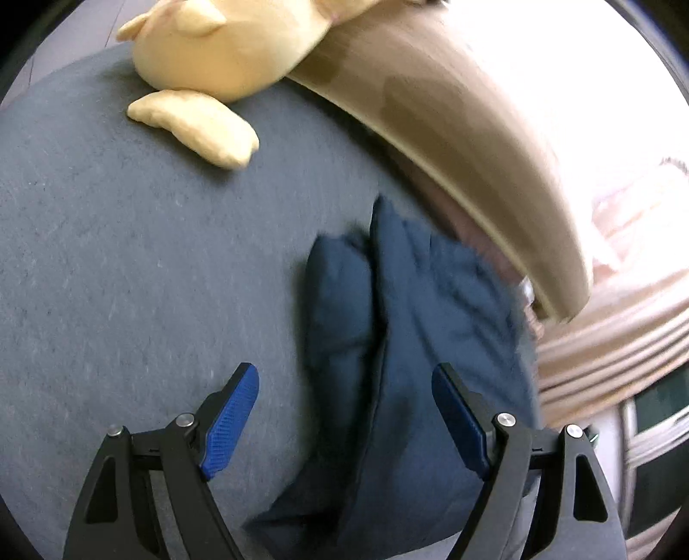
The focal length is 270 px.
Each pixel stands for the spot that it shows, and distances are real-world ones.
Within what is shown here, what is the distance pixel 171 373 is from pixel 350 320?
0.093 m

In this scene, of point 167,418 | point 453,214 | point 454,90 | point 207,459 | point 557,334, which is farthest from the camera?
point 557,334

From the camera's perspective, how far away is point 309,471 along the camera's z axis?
0.392ft

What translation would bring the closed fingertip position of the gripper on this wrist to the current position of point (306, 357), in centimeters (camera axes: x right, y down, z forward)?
(-2.0, 0.0, 1.4)

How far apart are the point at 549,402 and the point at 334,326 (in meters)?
1.486

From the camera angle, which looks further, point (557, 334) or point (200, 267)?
point (557, 334)

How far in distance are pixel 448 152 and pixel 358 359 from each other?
12.97 inches

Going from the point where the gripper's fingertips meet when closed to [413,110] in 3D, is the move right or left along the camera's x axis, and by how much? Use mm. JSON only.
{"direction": "right", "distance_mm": 93}

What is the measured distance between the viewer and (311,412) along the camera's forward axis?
5.32 inches

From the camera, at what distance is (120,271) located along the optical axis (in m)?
0.080

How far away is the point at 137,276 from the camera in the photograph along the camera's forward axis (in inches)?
3.36

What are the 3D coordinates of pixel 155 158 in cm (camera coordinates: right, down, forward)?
(-10.3, -7.5, 10.3)

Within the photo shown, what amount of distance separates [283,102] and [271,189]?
0.145 m

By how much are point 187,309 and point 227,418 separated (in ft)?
0.163

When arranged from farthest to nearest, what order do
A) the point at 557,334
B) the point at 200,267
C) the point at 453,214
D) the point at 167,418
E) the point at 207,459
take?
the point at 557,334 > the point at 453,214 > the point at 200,267 > the point at 167,418 > the point at 207,459

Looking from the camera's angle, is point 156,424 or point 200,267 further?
point 200,267

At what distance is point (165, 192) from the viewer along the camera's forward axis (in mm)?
104

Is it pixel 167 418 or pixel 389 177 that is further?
pixel 389 177

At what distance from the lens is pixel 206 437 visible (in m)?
0.063

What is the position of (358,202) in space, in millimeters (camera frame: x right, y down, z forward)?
(15, -88, 241)

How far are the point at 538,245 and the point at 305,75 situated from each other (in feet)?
1.596

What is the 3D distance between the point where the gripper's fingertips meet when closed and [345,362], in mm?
6

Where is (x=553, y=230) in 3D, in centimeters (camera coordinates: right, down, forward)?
(38.9, -11.9, 36.4)

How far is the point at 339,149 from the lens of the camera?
0.248 m

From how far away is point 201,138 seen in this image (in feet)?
0.378

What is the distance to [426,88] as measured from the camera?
9.76 inches

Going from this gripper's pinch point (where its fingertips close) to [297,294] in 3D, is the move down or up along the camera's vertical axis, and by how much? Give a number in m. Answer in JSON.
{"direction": "up", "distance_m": 0.035}
